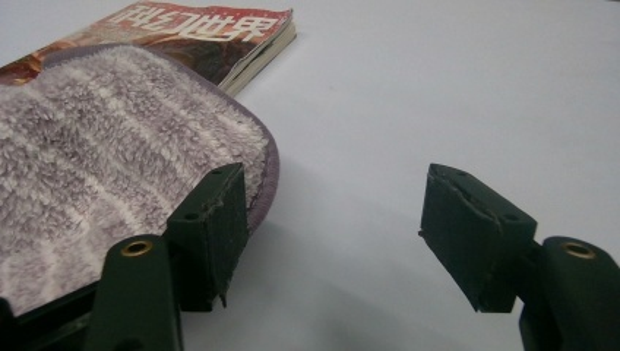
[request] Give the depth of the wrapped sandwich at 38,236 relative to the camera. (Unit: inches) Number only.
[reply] Not in the image.
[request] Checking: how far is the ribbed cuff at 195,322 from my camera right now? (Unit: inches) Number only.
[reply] No ribbed cuff visible.
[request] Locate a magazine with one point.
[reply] 218,28
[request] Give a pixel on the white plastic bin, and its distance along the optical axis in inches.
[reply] Not in view.
